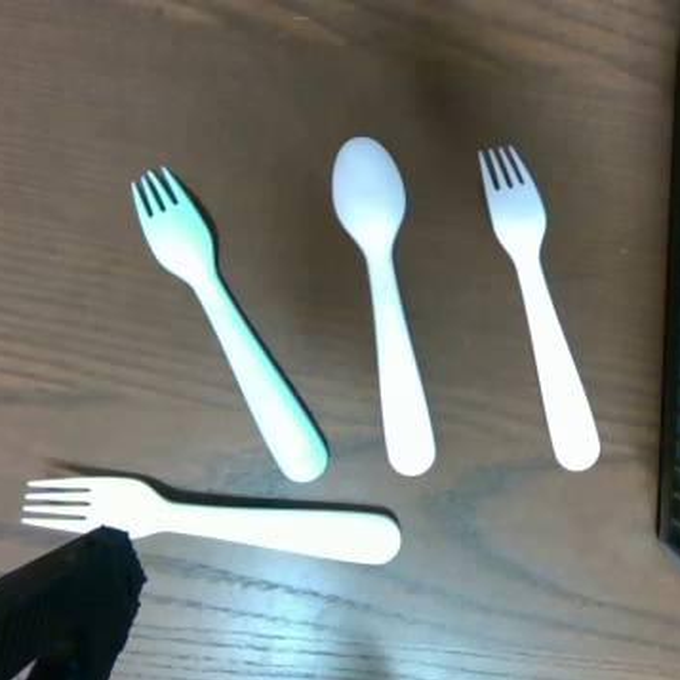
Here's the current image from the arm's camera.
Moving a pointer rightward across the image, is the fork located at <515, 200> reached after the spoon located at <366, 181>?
yes

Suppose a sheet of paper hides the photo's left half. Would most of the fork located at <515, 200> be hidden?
no

